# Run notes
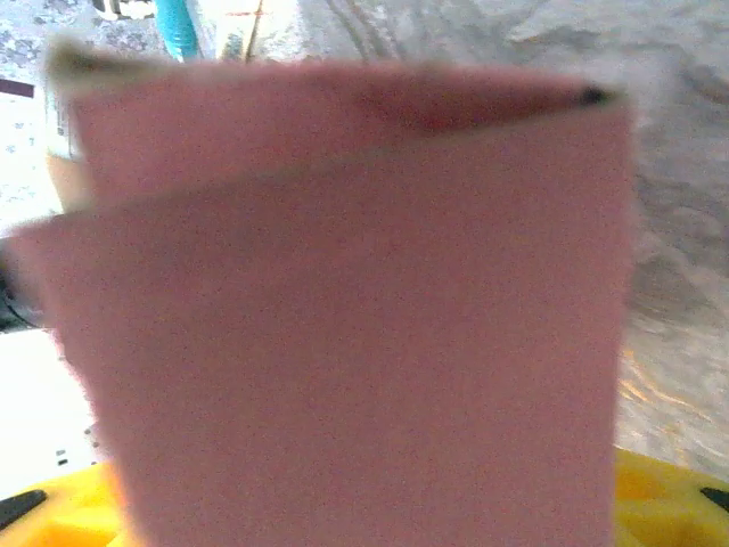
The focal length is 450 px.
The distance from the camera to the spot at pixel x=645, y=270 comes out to 88 mm.
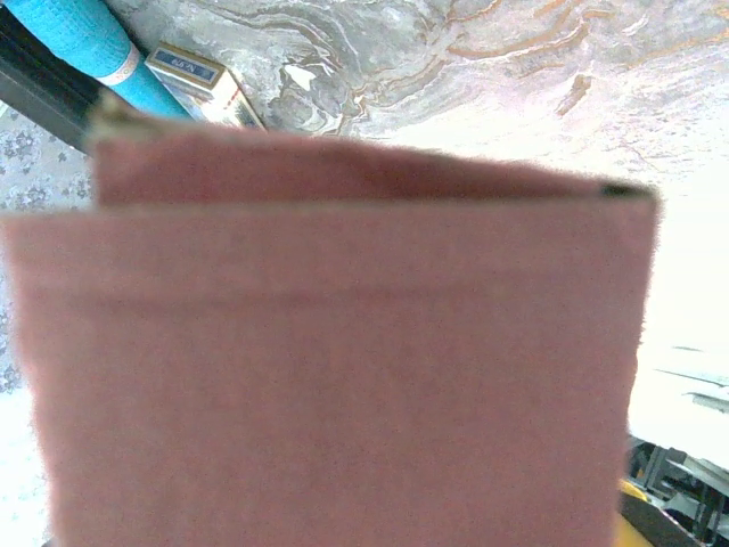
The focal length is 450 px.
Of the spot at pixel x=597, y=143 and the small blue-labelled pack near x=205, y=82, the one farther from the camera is the small blue-labelled pack near x=205, y=82.
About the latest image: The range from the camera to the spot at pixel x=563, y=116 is 173 mm.
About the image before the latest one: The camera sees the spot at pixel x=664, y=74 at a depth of 75 mm.
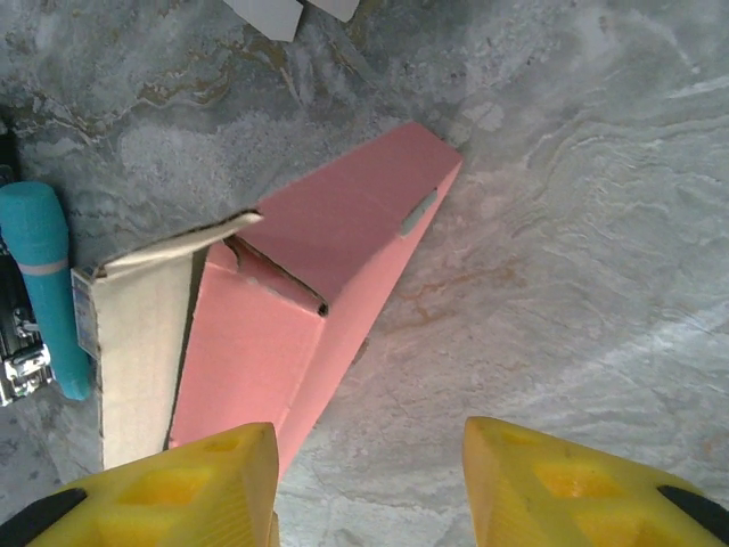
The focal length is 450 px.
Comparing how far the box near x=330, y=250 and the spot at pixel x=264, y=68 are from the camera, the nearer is the box near x=330, y=250.
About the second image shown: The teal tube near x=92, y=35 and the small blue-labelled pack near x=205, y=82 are 72 mm apart.
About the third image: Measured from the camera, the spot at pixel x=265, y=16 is 215 mm away.
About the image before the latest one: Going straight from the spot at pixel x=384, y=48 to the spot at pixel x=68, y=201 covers 714 mm.
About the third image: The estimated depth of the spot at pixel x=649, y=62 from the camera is 153 mm.
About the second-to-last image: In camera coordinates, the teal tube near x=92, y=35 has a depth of 273 mm.
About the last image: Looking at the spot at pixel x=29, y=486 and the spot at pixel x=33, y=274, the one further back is the spot at pixel x=29, y=486.
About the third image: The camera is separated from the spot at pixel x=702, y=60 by 147 mm.
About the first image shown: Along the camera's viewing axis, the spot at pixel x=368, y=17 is 146 mm out.
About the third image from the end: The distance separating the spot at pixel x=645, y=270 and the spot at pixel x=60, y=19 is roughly 726 mm.
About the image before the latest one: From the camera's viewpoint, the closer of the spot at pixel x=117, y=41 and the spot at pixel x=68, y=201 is the spot at pixel x=117, y=41.
